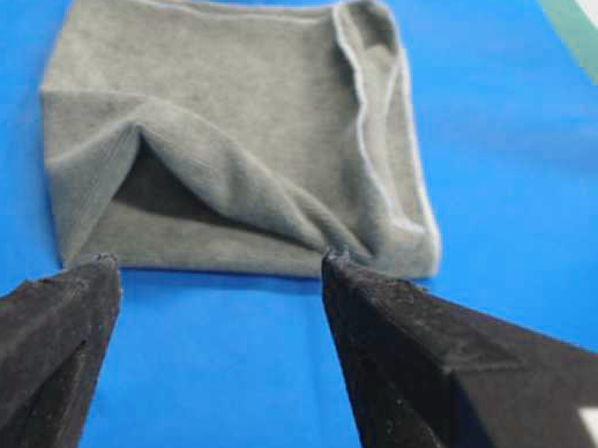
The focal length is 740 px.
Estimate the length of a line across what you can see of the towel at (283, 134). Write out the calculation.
Physical size ≈ 23.0 cm
Endpoints: (42, 124), (416, 140)
Size in pixels = √((416 − 42)² + (140 − 124)²) = 374 px
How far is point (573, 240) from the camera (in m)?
0.449
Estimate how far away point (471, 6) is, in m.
0.604
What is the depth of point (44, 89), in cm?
44.4
